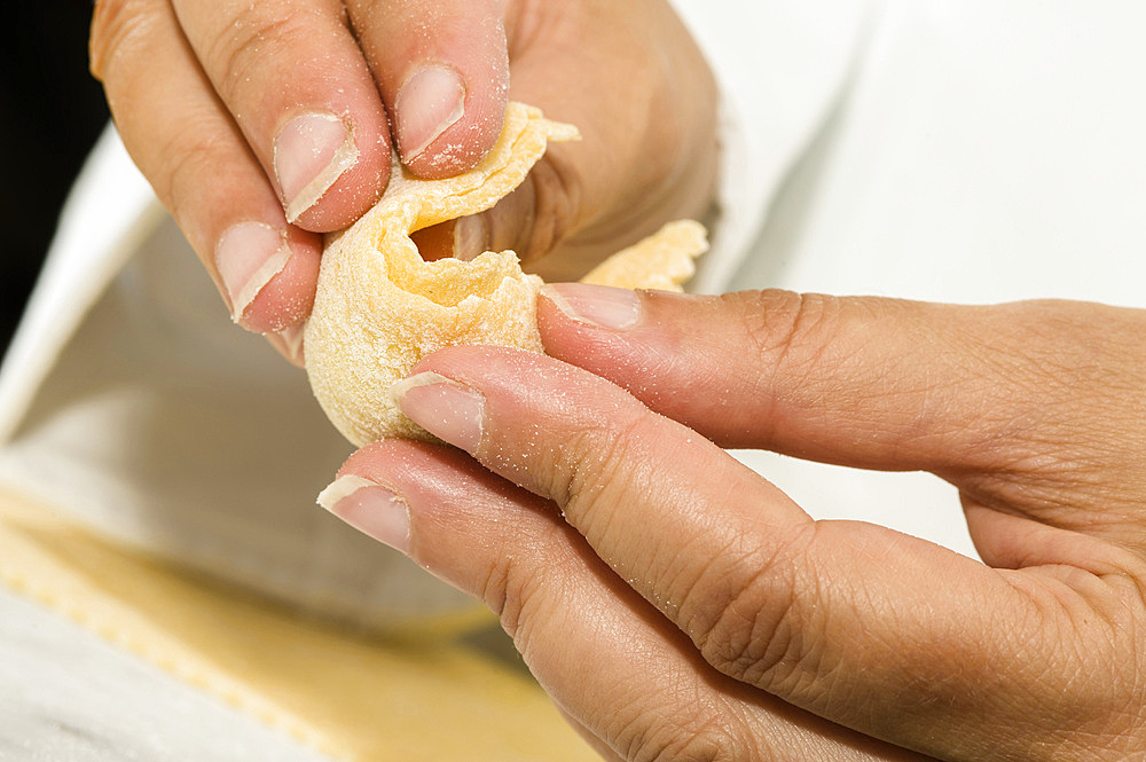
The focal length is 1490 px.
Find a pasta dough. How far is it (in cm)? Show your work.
Position in the image: (445, 292)
Edges: (307, 361), (696, 224)
Apparent span = sqrt((696 - 307)^2 + (361 - 224)^2) = 412 px
Actual span ≈ 4.8 cm
Depth = focal length * actual span / apparent span = 1490 * 4.8 / 412 = 17.4 cm
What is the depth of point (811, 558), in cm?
16.5
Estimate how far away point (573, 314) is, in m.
0.174
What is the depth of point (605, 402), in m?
0.166
